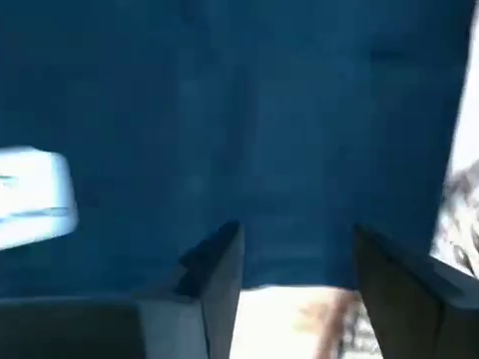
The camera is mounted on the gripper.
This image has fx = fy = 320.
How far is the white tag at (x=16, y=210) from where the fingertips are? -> about 12.8 cm
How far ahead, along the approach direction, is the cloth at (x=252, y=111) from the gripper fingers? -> about 6.2 cm
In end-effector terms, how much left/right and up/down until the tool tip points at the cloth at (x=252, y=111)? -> left by 2.1 cm; up by 3.3 cm
